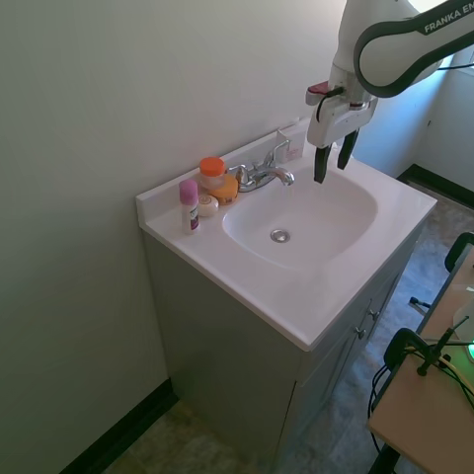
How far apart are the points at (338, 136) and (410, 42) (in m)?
0.236
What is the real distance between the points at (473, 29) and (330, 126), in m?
0.265
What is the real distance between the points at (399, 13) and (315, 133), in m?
0.223
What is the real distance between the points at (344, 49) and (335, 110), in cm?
9.7
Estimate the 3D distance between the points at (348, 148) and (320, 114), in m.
0.176
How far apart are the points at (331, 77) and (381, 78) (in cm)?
16.5
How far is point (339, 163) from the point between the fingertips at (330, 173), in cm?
4.1
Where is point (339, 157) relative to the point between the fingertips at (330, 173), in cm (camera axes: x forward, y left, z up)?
1.6, -2.1, 3.7
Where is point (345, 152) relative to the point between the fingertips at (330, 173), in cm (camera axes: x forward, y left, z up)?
0.1, -3.2, 4.5
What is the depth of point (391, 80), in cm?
54.5
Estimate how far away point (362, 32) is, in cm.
61.6
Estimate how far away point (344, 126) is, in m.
0.729
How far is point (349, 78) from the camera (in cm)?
66.3
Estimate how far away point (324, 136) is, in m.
0.684
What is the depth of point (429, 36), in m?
0.504
